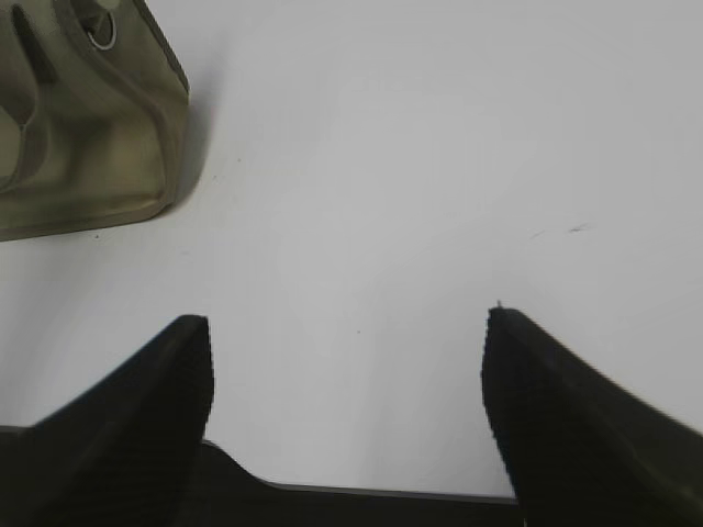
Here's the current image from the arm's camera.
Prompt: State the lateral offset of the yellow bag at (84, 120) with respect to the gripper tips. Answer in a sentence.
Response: Centering the tool tip on the yellow bag at (84, 120) calls for a sideways translation of 7.3 in to the left.

